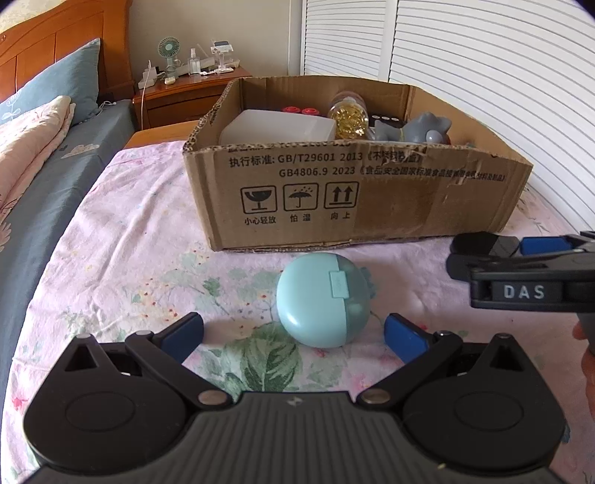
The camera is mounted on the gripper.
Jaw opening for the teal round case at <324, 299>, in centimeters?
~4.9 centimeters
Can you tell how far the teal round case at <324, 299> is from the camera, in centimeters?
~13.7 centimeters
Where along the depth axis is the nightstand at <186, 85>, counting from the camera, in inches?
~32.8 inches
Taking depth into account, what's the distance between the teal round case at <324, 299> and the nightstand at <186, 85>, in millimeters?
~1023 millimeters
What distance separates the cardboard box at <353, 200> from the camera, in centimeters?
~16.2 centimeters
